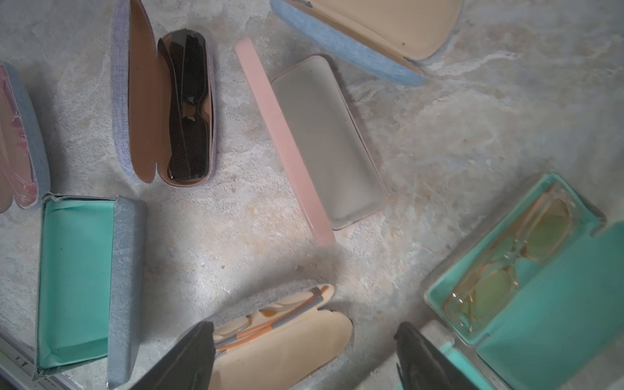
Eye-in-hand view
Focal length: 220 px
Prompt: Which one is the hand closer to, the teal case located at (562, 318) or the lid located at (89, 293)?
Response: That would be the teal case.

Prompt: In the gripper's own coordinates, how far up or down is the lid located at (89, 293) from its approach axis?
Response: Go 3.8 inches down.

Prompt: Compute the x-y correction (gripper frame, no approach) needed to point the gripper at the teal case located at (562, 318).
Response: Go 7.7 inches right and 2.3 inches down.

